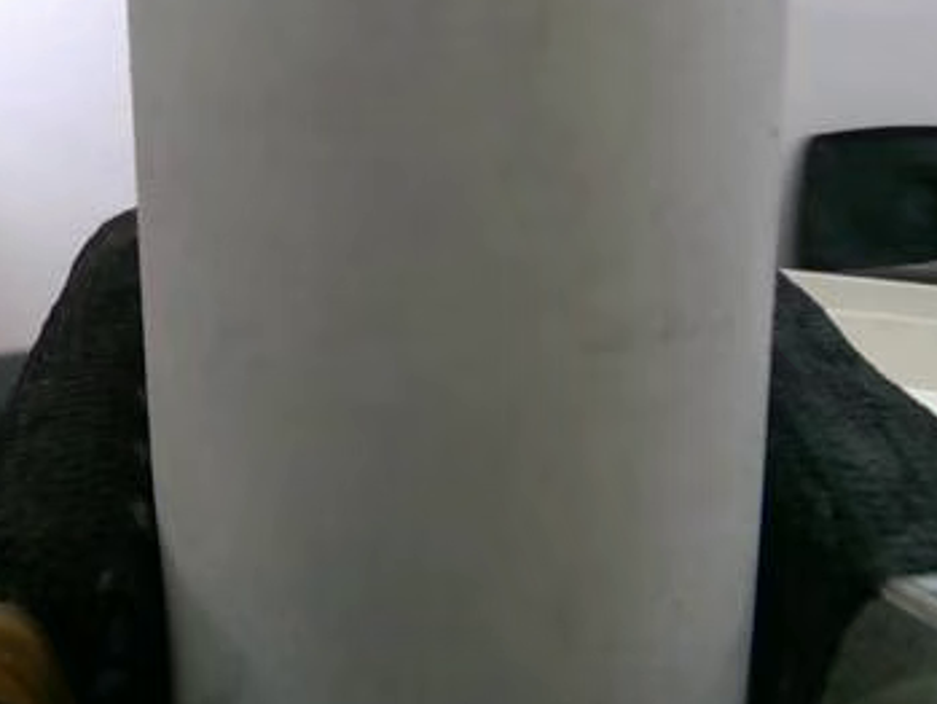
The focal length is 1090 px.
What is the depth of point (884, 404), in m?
0.07
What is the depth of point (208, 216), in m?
0.06
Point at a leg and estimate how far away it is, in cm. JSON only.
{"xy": [457, 224], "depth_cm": 5.2}
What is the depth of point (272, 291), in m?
0.05
